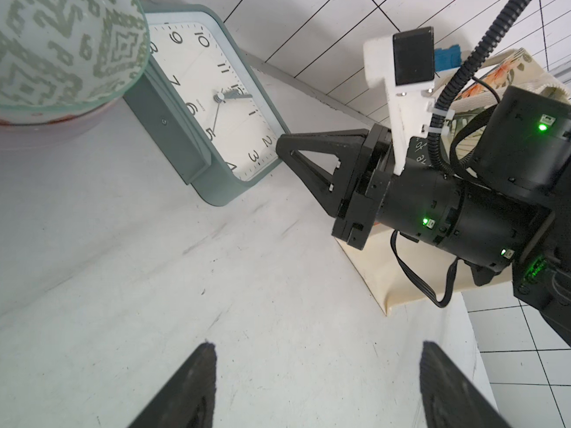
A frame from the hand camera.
Operator: To close the sideways distance to the clock, should the arm shift right or left as seen by the wrist camera?
Robot: Left
Operator: After turning this image 90 degrees to the left, is the clock in the bottom or top half?
Robot: Bottom
